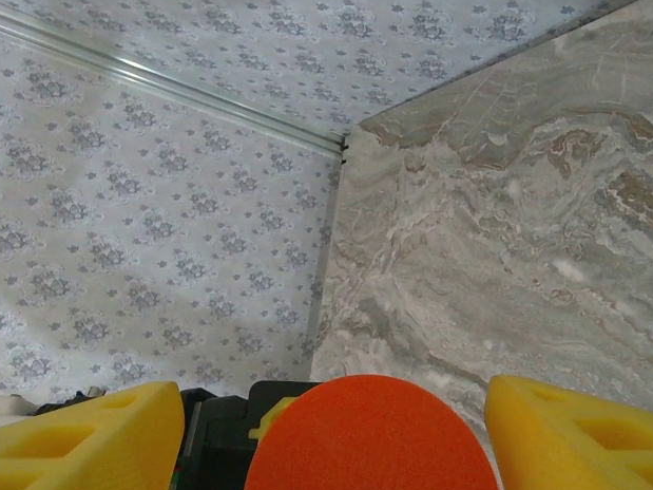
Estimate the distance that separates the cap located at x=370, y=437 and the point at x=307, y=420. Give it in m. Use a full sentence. The direct distance between the cap located at x=370, y=437 and the point at x=307, y=420 works out to 0.014 meters.
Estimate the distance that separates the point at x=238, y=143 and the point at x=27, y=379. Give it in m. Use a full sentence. The direct distance between the point at x=238, y=143 and the point at x=27, y=379 works out to 0.494 meters.
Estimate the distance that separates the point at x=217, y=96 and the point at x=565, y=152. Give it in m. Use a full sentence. The direct distance between the point at x=217, y=96 and the point at x=565, y=152 works out to 0.559 meters.
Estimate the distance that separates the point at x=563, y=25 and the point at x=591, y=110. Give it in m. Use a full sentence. The direct distance between the point at x=563, y=25 and the point at x=591, y=110 works out to 0.119 meters.
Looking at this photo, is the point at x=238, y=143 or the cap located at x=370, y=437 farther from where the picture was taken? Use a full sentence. Checking the point at x=238, y=143 against the cap located at x=370, y=437, the farther from the camera turns out to be the point at x=238, y=143.
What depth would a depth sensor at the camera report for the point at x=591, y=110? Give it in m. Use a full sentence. The distance from the camera to the point at x=591, y=110 is 0.391 meters.
